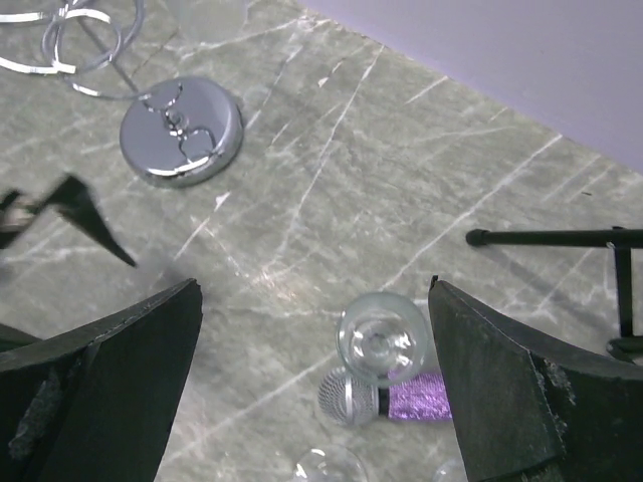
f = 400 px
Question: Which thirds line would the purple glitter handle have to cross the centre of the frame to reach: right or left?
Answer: Left.

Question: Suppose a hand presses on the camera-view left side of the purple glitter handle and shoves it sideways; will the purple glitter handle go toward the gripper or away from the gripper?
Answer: Away from the gripper.

